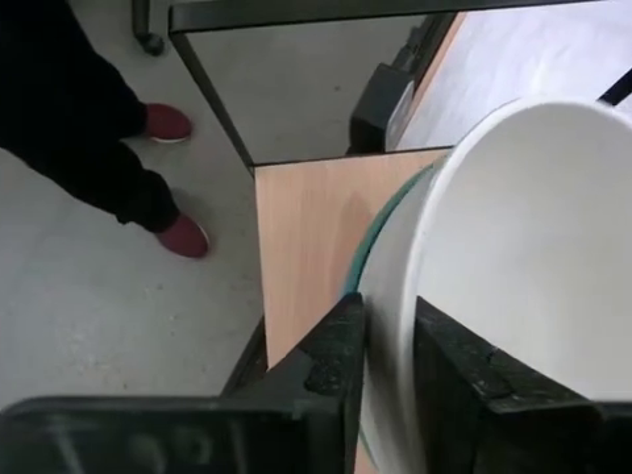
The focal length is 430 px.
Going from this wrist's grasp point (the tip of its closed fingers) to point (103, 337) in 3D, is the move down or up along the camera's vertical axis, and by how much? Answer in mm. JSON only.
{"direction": "down", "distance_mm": 245}

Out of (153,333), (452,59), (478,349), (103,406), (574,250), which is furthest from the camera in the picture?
(153,333)

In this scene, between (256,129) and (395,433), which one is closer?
(395,433)

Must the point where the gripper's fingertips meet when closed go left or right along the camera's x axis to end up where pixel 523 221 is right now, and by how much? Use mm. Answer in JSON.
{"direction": "right", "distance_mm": 63}

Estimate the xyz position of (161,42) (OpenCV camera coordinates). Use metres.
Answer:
(-0.438, -0.552, 1.232)

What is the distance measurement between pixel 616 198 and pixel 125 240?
3.960 feet

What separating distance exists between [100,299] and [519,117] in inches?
48.40

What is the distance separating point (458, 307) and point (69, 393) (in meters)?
1.245

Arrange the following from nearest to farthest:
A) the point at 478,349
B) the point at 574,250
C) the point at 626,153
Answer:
the point at 478,349
the point at 626,153
the point at 574,250

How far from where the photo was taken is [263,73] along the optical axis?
1.207 metres

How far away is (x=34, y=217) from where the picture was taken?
3.982 feet

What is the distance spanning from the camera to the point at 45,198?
4.008 feet

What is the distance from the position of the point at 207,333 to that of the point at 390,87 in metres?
0.979

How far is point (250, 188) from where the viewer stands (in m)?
1.183

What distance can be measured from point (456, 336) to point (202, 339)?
44.01 inches

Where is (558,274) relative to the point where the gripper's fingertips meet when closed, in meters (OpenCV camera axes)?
(0.082, -0.004, 0.059)

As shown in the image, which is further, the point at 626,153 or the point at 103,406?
the point at 626,153

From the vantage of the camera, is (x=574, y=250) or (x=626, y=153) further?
(x=574, y=250)

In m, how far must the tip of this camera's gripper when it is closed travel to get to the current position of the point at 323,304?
0.148

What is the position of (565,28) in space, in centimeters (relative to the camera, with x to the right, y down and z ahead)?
(20.6, -17.2, 33.6)

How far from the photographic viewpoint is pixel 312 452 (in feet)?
0.120

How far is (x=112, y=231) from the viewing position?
1.189 m

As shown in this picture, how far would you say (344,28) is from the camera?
122.8cm

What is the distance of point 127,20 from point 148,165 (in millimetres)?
463

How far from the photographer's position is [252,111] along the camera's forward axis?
1196mm

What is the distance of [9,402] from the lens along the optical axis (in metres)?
1.130

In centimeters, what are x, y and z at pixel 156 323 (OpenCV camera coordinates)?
(-41.7, 22.6, 113.7)
